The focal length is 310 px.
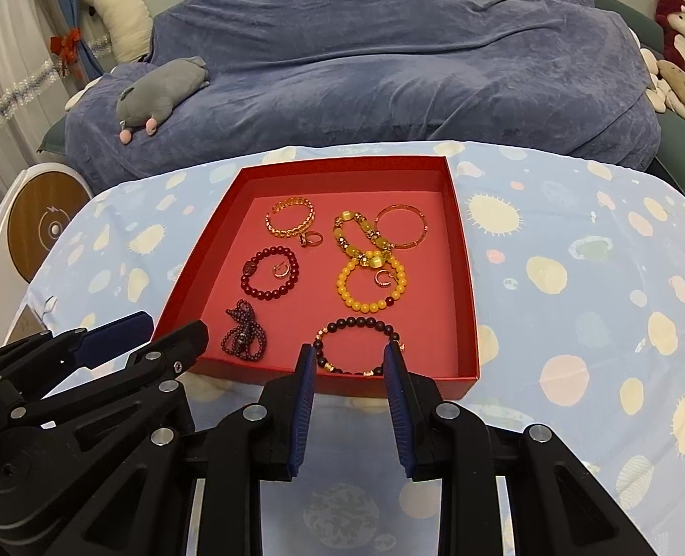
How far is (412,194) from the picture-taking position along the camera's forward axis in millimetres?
341

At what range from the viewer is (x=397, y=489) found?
171 mm

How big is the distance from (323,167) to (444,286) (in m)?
0.189

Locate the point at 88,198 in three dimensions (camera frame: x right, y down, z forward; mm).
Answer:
(-1046, -325, 926)

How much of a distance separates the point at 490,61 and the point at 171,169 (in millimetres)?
1157

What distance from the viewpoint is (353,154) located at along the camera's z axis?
412mm

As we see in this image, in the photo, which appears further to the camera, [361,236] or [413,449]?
[361,236]

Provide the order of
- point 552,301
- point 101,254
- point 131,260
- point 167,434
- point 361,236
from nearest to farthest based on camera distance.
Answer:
1. point 167,434
2. point 552,301
3. point 361,236
4. point 131,260
5. point 101,254

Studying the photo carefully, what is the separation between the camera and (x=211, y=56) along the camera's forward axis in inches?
40.57

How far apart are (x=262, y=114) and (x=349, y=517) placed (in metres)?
0.911

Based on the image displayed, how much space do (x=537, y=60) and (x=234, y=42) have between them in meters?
1.191

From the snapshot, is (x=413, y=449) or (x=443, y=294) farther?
(x=443, y=294)

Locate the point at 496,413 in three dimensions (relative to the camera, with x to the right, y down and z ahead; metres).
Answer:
(0.111, 0.099, 0.190)

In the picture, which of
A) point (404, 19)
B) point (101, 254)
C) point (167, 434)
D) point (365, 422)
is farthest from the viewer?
point (404, 19)

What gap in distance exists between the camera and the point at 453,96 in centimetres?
68.8

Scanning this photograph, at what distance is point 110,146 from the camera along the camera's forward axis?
2.755 ft

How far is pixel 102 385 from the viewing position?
0.074 m

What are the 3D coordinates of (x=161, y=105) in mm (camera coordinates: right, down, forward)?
(-631, -598, 819)

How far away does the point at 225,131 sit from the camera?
806mm

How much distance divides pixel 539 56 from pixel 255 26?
3.559 feet

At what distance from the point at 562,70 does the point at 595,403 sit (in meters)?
1.068

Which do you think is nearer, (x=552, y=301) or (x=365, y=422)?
(x=365, y=422)

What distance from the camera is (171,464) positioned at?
56mm
